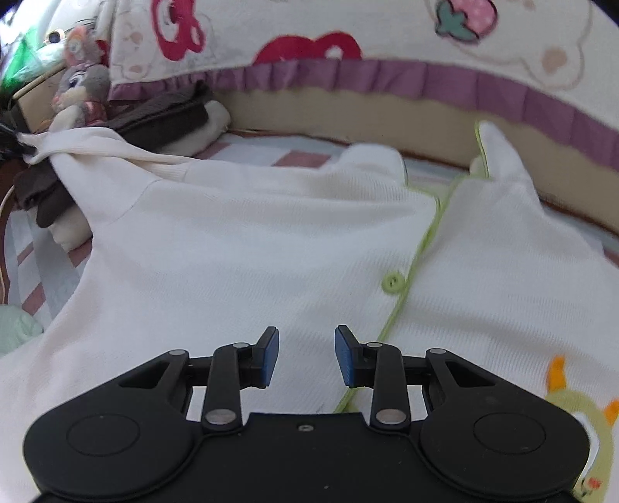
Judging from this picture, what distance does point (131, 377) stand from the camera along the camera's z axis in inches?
2.77

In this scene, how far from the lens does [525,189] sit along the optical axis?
0.180 m

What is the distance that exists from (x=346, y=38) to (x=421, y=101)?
120 millimetres

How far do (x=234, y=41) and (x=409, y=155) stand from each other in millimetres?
329

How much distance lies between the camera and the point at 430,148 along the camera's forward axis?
0.314 meters

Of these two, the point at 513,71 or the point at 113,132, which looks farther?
the point at 113,132

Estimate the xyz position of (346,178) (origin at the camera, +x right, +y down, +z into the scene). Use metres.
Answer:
(0.036, -0.080, 0.238)

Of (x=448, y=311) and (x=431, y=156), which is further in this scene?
(x=431, y=156)

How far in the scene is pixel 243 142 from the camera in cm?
45.0

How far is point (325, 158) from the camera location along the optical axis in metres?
0.362

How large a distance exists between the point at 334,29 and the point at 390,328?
1.129 feet

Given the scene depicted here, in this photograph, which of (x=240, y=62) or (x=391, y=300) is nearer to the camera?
(x=391, y=300)

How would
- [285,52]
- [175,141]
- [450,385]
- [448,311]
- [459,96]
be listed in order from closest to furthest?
[450,385], [448,311], [459,96], [285,52], [175,141]

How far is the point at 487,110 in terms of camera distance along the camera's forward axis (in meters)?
0.230

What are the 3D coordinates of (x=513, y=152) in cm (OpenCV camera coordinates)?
(18.8, -10.8, 19.5)

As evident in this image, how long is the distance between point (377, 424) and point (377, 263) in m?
0.143

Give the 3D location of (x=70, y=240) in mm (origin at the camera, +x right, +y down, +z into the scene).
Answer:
(-333, -45, 311)

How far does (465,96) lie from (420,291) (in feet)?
0.756

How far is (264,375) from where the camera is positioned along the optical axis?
9.1cm

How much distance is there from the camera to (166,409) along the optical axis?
0.183 ft

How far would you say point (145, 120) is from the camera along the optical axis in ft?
1.097

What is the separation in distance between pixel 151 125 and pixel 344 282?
379 millimetres

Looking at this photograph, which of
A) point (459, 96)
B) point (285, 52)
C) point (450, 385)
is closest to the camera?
point (450, 385)
